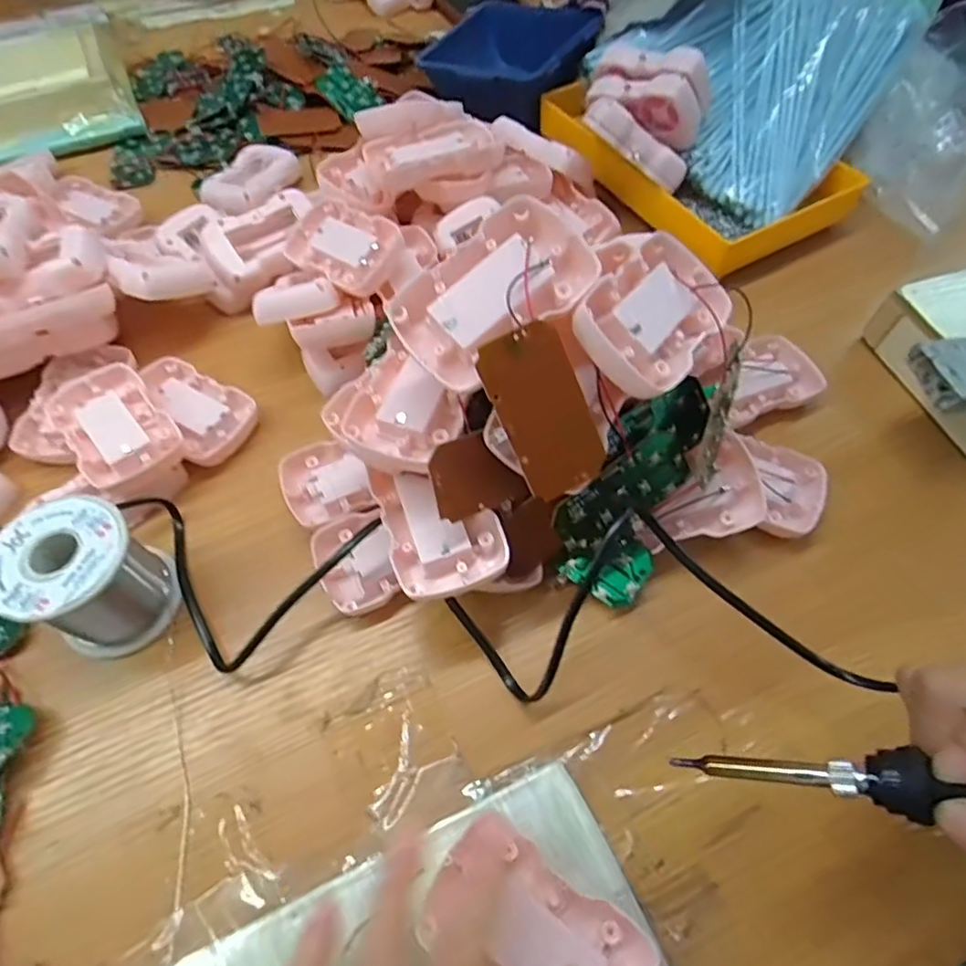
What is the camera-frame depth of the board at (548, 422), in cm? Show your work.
Edges: (509, 334), (579, 489)
Actual size across the view ≈ 7.3 cm
Size in the image = √((579 − 509)² + (489 − 334)²) = 170 px
Focal length ≈ 580 px
Distance from the camera = focal length × actual size ÷ size in the image = 580 × 7.3 ÷ 170 = 24.9 cm
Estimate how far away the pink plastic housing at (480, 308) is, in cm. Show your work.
Edges: (415, 360), (572, 227)
Actual size across the view ≈ 9.1 cm
Size in the image = √((572 − 415)² + (360 − 227)²) = 206 px
Distance from the camera = focal length × actual size ÷ size in the image = 580 × 9.1 ÷ 206 = 25.6 cm
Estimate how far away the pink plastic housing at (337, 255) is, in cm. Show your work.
Edges: (299, 220), (393, 271)
Actual size across the view ≈ 7.4 cm
Size in the image = √((393 − 299)² + (271 − 220)²) = 107 px
Distance from the camera = focal length × actual size ÷ size in the image = 580 × 7.4 ÷ 107 = 40.1 cm
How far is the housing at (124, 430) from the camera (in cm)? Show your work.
Edges: (93, 370), (168, 498)
Actual size across the view ≈ 9.0 cm
Size in the image = √((168 − 93)² + (498 − 370)²) = 148 px
Distance from the camera = focal length × actual size ÷ size in the image = 580 × 9.0 ÷ 148 = 35.3 cm
